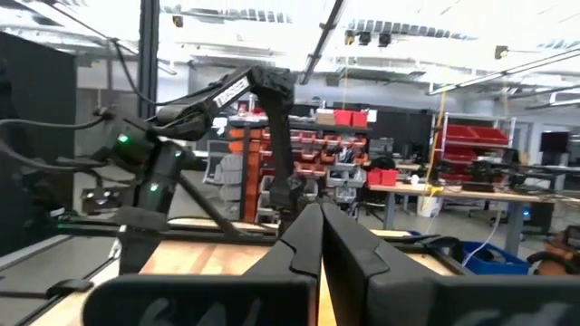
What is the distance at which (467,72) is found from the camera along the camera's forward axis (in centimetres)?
465.2

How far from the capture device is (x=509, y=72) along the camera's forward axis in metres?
4.517

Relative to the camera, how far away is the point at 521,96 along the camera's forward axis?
467.7cm

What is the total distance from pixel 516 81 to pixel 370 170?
399.7cm

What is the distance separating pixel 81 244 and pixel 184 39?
3035mm

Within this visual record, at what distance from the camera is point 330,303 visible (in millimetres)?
466

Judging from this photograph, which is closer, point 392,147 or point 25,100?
point 25,100

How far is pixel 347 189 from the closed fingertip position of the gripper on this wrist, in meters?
2.141

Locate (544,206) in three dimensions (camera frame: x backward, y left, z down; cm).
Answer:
(-341.8, -298.4, 50.9)

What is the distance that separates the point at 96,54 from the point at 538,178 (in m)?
5.910

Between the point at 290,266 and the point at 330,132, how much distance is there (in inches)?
88.33

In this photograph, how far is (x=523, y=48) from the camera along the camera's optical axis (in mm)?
4134

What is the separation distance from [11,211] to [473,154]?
181.00 inches

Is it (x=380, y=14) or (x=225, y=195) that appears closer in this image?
(x=225, y=195)

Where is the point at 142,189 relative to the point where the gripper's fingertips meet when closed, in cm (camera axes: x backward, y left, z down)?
(-29.3, 21.6, 1.7)

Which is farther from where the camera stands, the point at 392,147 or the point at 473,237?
the point at 392,147

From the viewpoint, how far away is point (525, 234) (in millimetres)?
3404

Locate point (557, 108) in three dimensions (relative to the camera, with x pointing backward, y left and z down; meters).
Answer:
(-4.599, -4.229, -0.884)

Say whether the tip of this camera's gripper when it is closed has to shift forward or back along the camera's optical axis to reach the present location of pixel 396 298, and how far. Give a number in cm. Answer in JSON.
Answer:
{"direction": "back", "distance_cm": 6.3}

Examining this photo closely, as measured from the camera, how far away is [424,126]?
3.935 metres

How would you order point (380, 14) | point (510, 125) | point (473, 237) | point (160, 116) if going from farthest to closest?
point (510, 125) → point (380, 14) → point (473, 237) → point (160, 116)

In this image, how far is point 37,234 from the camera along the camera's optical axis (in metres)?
0.698

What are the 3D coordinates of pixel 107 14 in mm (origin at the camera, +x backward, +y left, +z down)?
(-3742, 2378, -1926)

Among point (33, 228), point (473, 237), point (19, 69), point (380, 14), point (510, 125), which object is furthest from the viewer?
point (510, 125)

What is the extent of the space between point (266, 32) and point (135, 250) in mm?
4298

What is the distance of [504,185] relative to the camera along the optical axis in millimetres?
2807

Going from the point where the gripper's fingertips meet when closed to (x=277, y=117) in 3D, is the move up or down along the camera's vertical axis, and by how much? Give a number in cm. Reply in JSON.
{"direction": "up", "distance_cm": 12.2}
